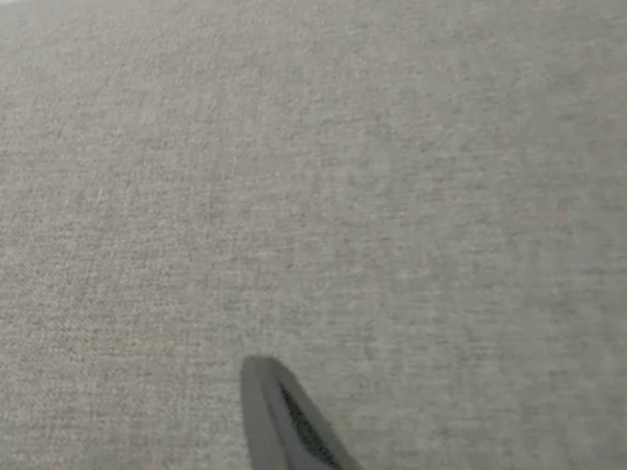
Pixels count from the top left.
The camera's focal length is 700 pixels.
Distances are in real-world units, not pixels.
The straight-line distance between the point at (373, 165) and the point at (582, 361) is 6.4 cm.
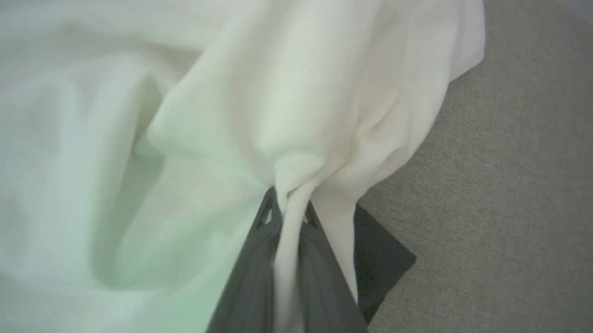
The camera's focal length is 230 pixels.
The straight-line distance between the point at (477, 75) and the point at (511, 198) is 9.8 cm.
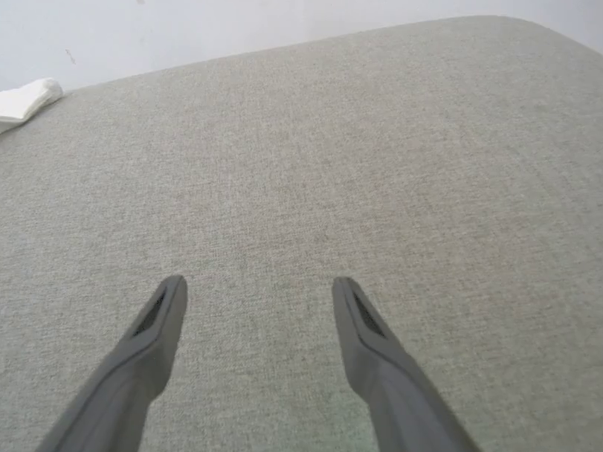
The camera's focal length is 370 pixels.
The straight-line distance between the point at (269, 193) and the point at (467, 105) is 15.4 cm.
